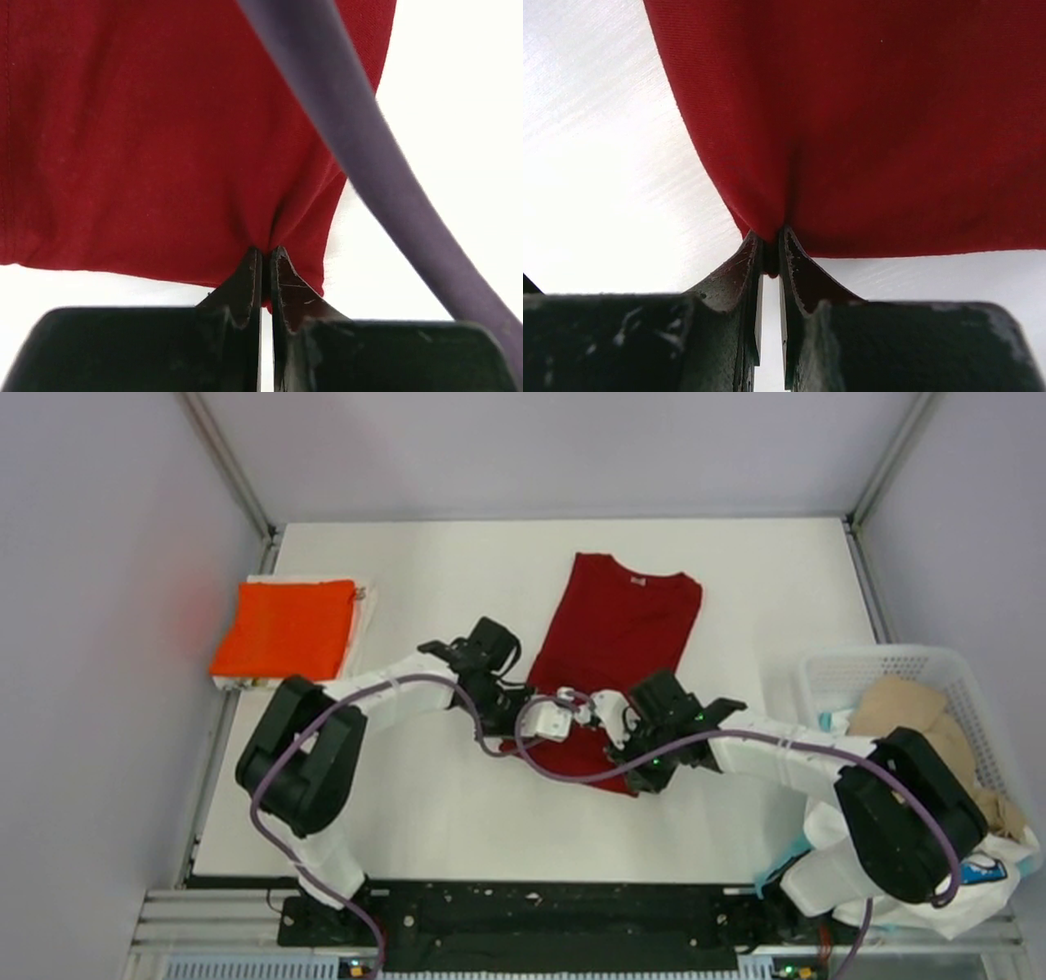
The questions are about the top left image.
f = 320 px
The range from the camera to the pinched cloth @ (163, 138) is 14.2 cm.
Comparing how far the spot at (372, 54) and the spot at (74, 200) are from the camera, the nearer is the spot at (372, 54).
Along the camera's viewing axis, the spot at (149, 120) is 14.0 cm out.
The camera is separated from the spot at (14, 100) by 13.8 cm.
